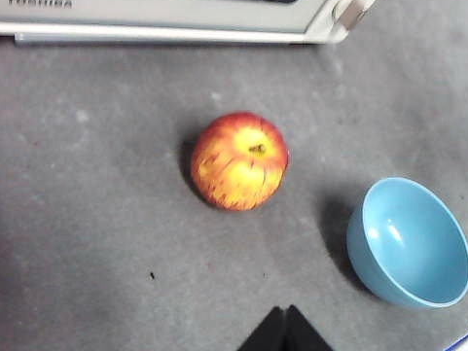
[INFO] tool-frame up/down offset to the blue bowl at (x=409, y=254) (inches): 4.8 down
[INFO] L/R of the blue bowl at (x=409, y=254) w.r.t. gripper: right
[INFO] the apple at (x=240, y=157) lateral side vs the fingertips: left
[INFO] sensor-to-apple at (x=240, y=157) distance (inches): 12.7
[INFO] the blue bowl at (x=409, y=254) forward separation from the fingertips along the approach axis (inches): 11.4
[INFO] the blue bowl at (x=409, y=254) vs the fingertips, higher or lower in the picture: higher
